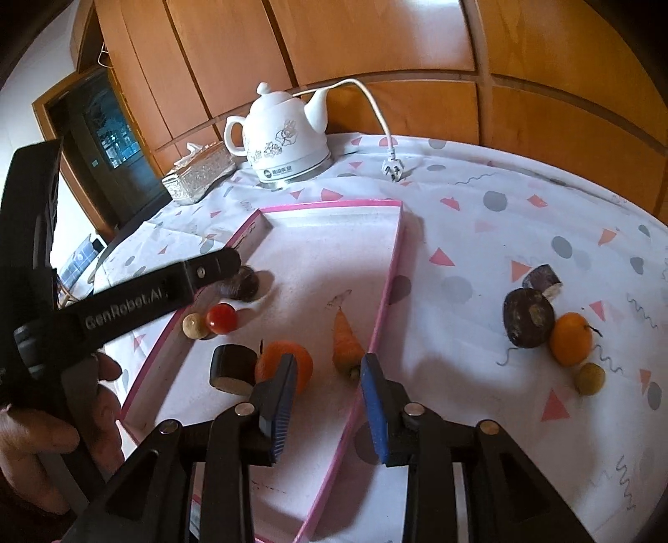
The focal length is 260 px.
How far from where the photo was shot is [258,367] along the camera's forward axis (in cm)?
15.1

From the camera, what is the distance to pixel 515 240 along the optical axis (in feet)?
0.726

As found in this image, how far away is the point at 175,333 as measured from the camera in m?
0.219

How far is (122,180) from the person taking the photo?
275.3 cm

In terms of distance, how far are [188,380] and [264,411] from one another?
16.8 centimetres

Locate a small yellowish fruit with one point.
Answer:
(590, 378)

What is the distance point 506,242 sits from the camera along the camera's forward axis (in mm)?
223

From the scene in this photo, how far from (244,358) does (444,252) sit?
0.203m

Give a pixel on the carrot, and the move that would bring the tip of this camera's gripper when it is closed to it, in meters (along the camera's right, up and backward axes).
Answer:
(345, 343), offset (0.010, 0.001, -0.041)

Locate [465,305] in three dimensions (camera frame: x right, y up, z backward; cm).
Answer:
(11.3, -1.2, -19.0)

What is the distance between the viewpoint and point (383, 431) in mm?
73

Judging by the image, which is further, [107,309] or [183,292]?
[183,292]

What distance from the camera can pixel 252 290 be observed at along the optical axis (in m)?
0.241

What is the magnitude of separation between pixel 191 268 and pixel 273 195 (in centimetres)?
31.4

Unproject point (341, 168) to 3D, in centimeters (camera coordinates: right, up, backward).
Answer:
(2.3, 21.0, -40.5)

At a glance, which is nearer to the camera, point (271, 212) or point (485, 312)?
point (485, 312)

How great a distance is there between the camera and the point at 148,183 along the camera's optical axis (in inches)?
121.33

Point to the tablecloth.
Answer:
(480, 209)

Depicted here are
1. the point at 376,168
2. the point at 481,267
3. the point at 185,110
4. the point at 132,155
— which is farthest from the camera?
the point at 132,155

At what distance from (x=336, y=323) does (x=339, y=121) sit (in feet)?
1.509
